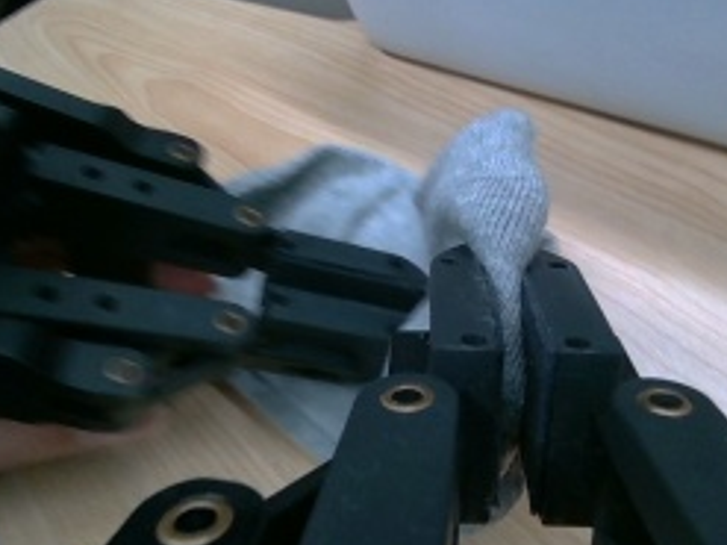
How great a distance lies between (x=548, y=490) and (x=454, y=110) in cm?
17.8

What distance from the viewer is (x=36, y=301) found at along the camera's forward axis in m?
0.125

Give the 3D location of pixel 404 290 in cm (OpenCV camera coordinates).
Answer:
(1.0, 0.4, 15.6)

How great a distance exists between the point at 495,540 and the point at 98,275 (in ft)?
0.357

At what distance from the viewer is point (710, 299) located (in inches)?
5.86

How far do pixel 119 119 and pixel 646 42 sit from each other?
0.137m

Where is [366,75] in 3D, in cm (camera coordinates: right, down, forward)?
(0.2, -8.1, 26.6)

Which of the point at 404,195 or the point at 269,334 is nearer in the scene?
the point at 269,334

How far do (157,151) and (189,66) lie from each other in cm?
18.5

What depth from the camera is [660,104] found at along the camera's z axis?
7.04 inches

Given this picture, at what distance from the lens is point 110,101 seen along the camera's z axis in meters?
0.325

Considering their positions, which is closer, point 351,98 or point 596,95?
point 596,95

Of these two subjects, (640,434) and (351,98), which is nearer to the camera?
(640,434)

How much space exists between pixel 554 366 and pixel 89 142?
0.408 feet

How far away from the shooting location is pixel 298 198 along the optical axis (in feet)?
0.675

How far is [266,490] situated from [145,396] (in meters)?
0.048

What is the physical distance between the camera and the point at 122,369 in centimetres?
12.6

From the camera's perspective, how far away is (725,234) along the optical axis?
0.159m

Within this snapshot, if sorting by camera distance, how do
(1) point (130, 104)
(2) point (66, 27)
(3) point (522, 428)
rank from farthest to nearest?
(2) point (66, 27)
(1) point (130, 104)
(3) point (522, 428)

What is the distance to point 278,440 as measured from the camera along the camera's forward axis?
0.555ft

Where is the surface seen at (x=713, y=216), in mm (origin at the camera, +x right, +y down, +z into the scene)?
(95, -15, 163)

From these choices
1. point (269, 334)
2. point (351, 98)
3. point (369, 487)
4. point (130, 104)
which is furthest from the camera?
point (130, 104)

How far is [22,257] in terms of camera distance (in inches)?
6.01
